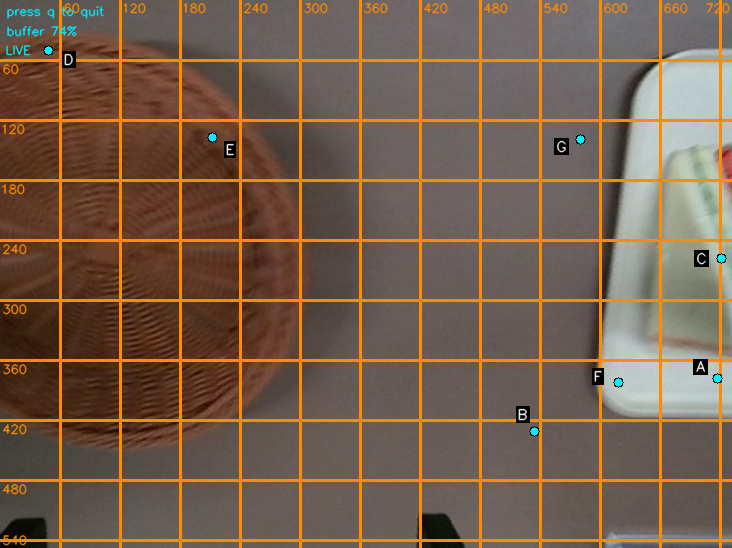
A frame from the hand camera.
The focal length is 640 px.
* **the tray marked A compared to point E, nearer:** point E
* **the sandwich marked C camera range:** 43.7 cm
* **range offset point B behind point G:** 7.4 cm
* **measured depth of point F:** 50.5 cm
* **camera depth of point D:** 37.6 cm
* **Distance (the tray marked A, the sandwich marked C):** 11.7 cm
